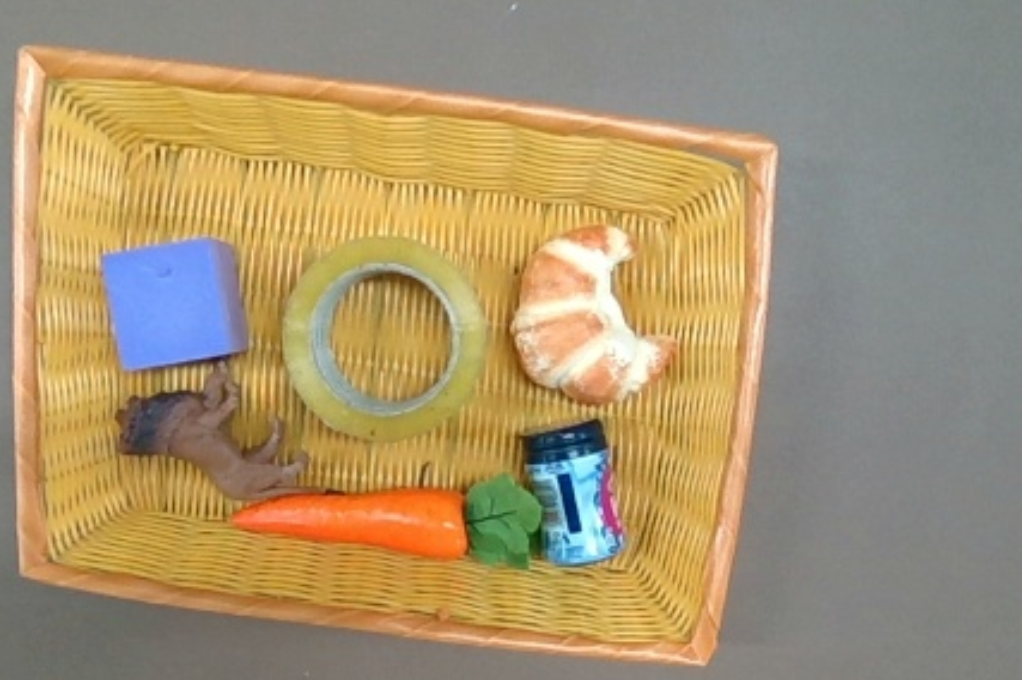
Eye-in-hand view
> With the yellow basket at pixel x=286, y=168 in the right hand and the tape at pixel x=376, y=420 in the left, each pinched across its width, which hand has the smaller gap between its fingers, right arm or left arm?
left arm
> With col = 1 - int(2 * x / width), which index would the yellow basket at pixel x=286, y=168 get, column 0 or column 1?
column 1
